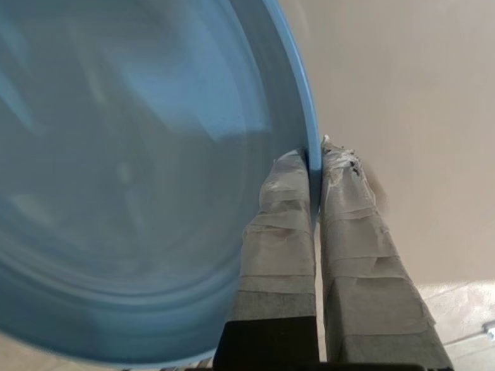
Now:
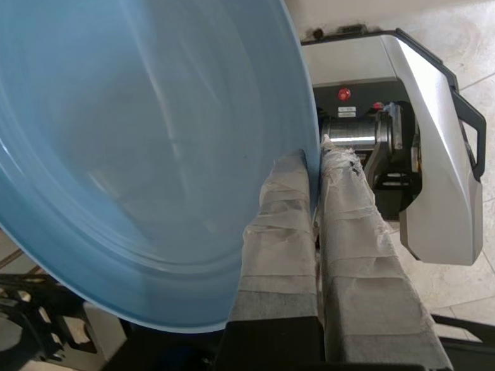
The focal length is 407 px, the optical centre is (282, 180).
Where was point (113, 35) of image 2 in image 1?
out of view
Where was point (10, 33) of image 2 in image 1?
out of view
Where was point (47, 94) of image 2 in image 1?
out of view
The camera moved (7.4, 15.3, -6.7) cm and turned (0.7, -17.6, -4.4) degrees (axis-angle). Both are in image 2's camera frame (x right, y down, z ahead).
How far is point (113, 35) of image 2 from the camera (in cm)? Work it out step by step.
Same point in image 1: out of view, so can't triangulate
Depth by eye ≈ 19.5 cm
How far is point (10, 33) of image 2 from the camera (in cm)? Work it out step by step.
Same point in image 1: out of view, so can't triangulate
Depth by eye ≈ 18.9 cm
